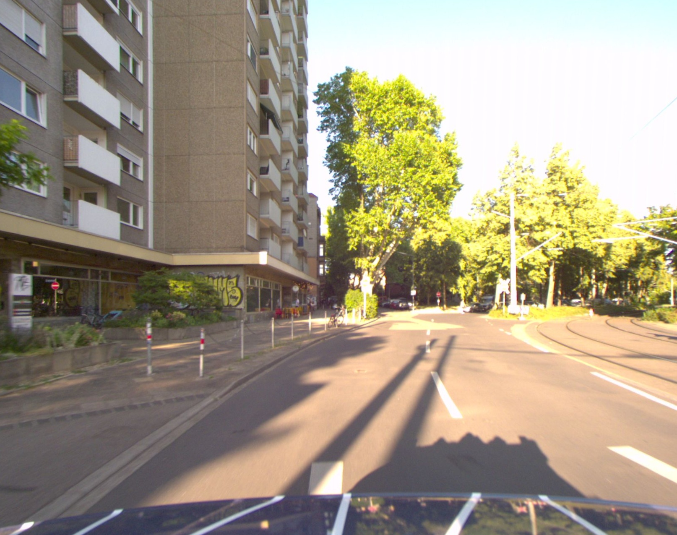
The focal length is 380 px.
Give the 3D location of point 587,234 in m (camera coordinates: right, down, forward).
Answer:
(24.03, -3.11, 36.58)

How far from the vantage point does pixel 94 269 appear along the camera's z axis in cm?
1808

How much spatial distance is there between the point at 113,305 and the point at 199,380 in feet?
62.0

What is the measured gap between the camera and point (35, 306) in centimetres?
1912

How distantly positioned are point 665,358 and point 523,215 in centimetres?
2754

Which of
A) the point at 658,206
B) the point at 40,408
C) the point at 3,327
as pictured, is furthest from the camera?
the point at 658,206

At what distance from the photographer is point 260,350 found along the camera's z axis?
11762 mm

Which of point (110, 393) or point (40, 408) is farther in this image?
point (110, 393)

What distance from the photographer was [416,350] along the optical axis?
11.8 meters

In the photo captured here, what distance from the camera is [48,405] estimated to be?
223 inches

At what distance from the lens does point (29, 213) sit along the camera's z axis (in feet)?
48.9

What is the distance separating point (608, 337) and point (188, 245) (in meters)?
21.7

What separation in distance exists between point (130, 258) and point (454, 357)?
651 inches

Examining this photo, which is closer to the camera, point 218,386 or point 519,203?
point 218,386

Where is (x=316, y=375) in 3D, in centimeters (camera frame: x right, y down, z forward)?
(-48, 245, 846)

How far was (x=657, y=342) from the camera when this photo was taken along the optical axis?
43.5 feet

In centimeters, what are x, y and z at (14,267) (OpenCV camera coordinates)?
(-1151, 5, 1396)

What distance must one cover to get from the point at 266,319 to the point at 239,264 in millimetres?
6476

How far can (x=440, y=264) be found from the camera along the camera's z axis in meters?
57.4

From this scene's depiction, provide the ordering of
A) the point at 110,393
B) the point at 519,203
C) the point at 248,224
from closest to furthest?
the point at 110,393 < the point at 248,224 < the point at 519,203

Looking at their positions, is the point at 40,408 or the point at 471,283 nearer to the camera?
the point at 40,408

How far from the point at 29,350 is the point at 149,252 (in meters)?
13.7

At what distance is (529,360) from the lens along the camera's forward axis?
9.30m
